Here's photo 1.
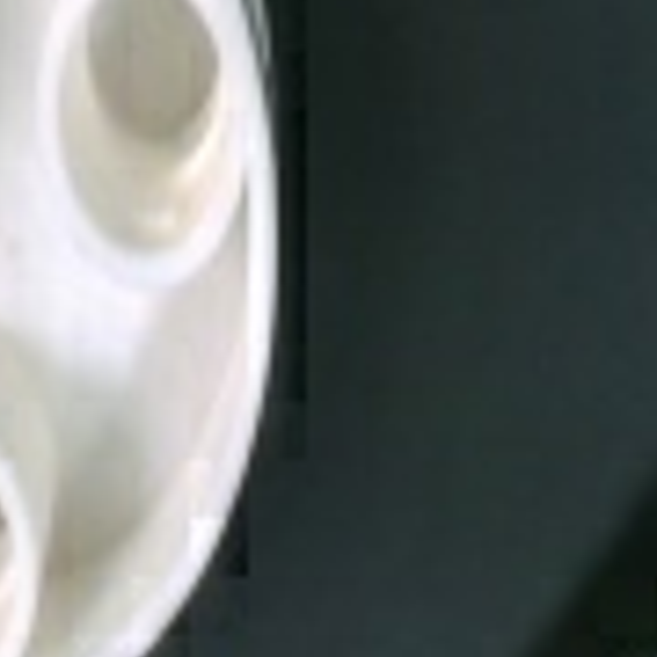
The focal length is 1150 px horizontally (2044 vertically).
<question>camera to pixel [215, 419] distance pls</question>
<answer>Approximately 198 millimetres</answer>
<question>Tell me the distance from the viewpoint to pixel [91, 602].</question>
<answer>Approximately 203 millimetres</answer>
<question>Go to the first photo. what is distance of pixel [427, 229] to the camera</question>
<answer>Approximately 212 millimetres</answer>
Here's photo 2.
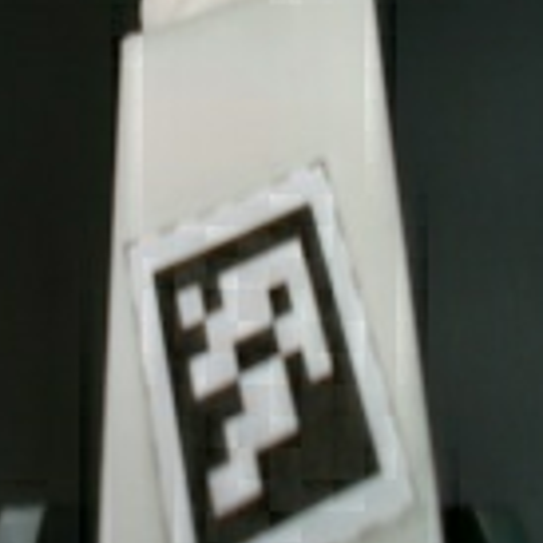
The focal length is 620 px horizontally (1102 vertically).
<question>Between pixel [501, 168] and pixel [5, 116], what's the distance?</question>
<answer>Approximately 149 millimetres</answer>
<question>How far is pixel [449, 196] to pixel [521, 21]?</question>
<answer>Approximately 44 millimetres</answer>
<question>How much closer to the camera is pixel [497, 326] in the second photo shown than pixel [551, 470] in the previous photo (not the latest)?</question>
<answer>35 millimetres</answer>
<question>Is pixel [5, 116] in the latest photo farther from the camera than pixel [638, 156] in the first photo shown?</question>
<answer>Nope</answer>
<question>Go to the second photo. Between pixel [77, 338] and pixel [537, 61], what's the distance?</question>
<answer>Approximately 151 millimetres</answer>
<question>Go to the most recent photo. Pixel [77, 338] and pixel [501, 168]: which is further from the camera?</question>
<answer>Pixel [501, 168]</answer>
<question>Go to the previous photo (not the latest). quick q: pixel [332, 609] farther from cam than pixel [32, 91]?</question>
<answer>Yep</answer>
